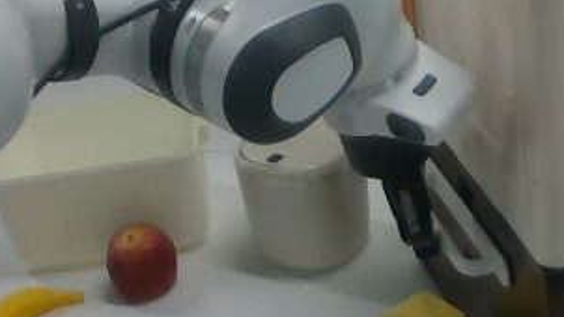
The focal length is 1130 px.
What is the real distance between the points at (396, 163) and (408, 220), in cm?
5.2
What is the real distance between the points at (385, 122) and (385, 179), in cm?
7.5
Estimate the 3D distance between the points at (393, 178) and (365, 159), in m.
0.03
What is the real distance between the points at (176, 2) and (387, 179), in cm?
22.4
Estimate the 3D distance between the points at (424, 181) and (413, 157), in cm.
4.4
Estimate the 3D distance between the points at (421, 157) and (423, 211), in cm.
7.5
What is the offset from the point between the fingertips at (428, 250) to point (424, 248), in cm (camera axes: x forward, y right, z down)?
-2.2, -0.5, -0.2
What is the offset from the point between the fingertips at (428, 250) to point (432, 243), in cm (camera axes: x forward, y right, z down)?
-2.5, 0.1, -0.7
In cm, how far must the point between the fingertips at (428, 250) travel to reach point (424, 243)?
2.8
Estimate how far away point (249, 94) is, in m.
0.74
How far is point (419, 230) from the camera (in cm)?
91.1
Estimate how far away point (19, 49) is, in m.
0.62
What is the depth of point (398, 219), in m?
0.96
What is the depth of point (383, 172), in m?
0.90
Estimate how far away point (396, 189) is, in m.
0.91
